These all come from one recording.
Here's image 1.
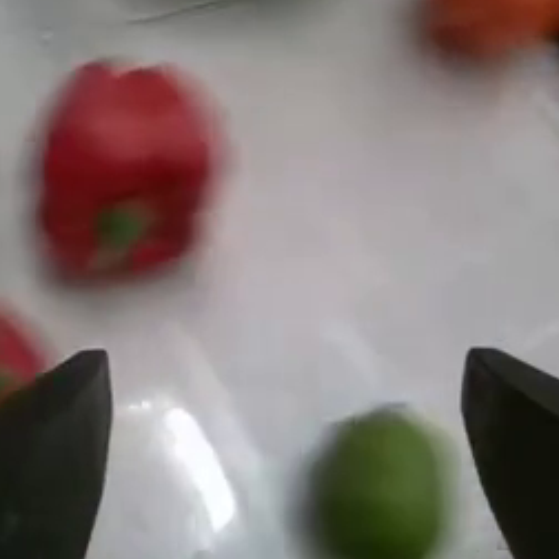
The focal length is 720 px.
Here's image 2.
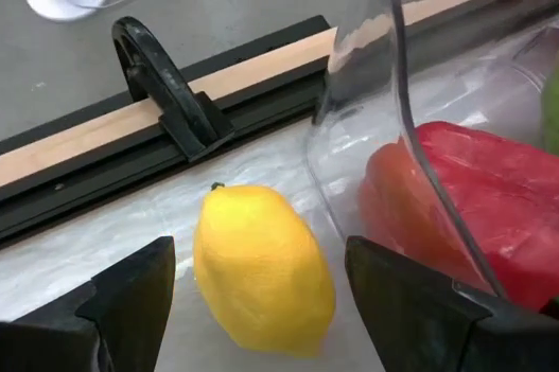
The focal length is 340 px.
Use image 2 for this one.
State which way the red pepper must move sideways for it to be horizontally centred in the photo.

left

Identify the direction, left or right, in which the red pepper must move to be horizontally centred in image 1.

right

